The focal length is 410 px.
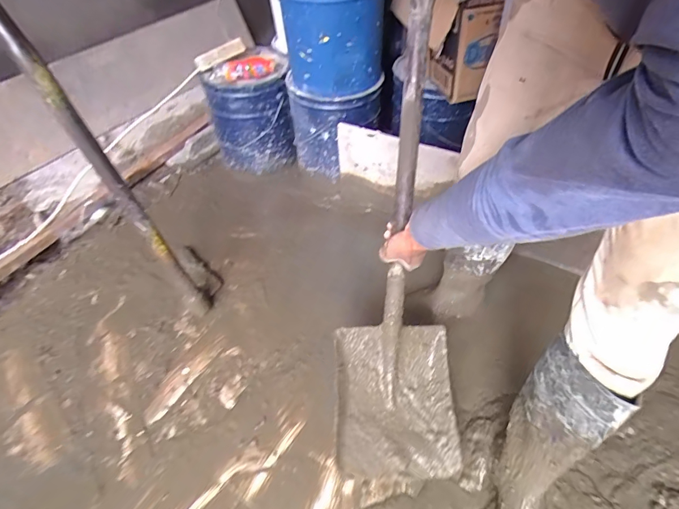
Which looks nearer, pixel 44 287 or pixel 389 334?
pixel 389 334

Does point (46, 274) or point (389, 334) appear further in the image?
point (46, 274)

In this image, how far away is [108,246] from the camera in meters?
1.364

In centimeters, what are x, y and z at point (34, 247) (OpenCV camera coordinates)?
(-98.5, -2.3, 133.6)

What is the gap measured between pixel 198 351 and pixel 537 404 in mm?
805

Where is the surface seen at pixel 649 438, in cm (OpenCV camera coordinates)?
(65.0, 38.7, 86.8)

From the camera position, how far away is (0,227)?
1.498m

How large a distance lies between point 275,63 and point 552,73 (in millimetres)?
979

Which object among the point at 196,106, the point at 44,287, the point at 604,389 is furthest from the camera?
the point at 196,106

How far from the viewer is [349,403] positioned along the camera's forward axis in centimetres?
85.0

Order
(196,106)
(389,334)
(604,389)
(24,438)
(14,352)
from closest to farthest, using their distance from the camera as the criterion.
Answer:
(604,389) < (389,334) < (24,438) < (14,352) < (196,106)

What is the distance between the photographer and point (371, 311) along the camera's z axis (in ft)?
3.877

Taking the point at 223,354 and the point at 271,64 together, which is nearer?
the point at 223,354

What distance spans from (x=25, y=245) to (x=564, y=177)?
158.4 centimetres

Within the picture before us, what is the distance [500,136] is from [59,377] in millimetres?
1163

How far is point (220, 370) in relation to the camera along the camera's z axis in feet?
3.427

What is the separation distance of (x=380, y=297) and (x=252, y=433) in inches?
19.93

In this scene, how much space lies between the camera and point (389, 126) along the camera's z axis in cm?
143.8

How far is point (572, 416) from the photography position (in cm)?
61.4

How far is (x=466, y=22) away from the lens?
101.8 centimetres

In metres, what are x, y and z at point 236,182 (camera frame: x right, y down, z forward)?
(-0.382, -0.267, 1.528)

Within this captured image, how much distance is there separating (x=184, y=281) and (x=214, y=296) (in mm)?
143

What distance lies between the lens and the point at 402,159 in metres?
0.733
